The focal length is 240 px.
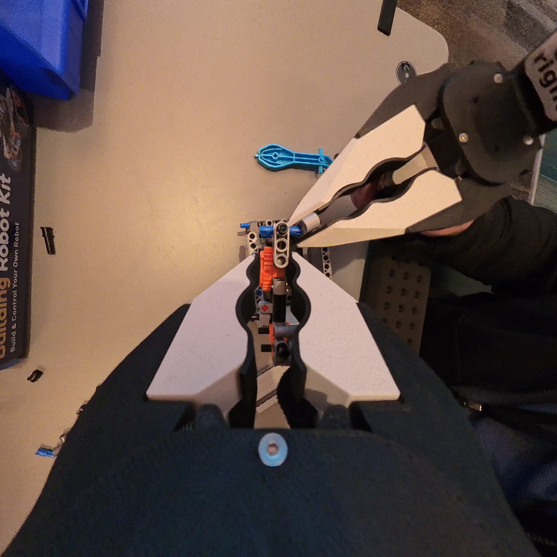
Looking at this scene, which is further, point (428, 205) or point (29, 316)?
point (29, 316)

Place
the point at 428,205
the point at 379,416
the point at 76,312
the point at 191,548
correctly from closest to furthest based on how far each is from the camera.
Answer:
the point at 191,548 → the point at 379,416 → the point at 428,205 → the point at 76,312

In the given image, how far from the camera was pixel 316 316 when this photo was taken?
88 millimetres

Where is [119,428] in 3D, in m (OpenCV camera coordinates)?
(-0.037, 0.035, 0.056)

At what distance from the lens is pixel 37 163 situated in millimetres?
214

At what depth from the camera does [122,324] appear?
0.787 ft

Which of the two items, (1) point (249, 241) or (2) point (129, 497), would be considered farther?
(1) point (249, 241)

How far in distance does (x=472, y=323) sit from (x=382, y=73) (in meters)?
0.354

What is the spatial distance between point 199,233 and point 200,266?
0.114 feet

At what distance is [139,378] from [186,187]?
9.10 inches

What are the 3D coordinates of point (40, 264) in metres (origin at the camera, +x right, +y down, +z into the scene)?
(-0.216, -0.013, 0.217)

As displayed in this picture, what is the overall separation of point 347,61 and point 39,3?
0.307 m

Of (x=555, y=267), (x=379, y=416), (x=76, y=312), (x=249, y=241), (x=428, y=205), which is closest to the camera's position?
(x=379, y=416)

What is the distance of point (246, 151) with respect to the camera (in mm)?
270

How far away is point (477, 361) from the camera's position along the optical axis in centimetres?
31.6

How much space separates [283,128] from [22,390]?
14.57 inches

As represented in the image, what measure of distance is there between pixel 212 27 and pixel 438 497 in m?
0.379

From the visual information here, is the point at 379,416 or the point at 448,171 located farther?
the point at 448,171

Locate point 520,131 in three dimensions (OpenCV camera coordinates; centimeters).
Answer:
(14.5, -8.8, 14.9)

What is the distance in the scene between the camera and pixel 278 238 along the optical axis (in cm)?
12.9

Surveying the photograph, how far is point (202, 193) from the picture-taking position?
0.258 metres

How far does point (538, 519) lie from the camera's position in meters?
0.232

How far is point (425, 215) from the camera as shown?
14.7cm
